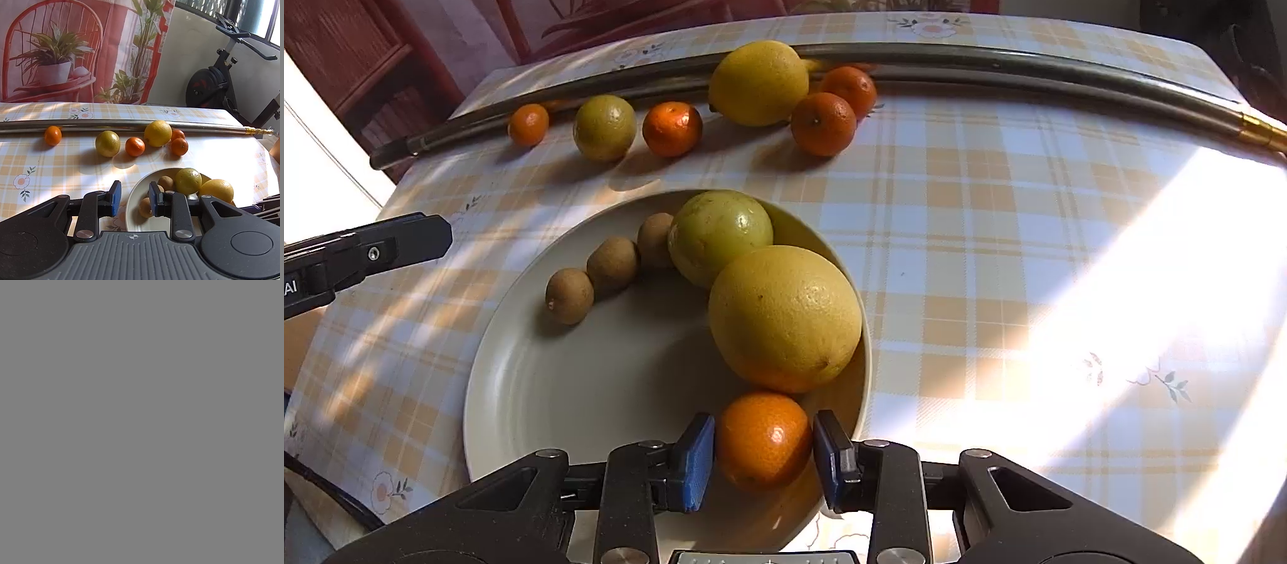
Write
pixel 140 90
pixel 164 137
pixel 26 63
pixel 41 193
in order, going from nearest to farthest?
1. pixel 41 193
2. pixel 164 137
3. pixel 26 63
4. pixel 140 90

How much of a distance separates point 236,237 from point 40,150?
328 mm

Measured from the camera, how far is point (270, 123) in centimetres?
82.8

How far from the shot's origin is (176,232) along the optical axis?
0.062m

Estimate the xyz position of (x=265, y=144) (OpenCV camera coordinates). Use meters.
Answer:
(0.588, 0.018, 0.627)

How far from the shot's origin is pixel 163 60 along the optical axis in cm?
136.8

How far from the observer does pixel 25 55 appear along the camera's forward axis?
40.5 cm

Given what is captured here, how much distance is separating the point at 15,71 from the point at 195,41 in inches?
57.33

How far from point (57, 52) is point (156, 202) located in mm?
611

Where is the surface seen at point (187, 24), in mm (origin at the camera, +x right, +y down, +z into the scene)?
(434, -1027, 1196)

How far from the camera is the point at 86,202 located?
87 millimetres

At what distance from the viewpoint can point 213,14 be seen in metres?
1.246

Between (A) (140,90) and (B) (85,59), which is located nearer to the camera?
(B) (85,59)

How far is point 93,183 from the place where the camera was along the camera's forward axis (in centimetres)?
26.1

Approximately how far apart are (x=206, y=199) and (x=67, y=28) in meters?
0.645

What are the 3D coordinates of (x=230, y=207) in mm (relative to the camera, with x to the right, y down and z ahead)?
(50, 37, 78)

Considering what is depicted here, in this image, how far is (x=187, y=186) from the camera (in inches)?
10.08

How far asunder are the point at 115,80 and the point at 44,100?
40.2cm

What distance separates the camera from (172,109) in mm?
555

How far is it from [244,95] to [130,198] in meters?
1.392

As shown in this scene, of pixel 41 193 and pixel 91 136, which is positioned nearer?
pixel 41 193

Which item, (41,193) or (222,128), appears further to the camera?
(222,128)

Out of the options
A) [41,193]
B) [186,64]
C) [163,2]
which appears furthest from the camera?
[186,64]
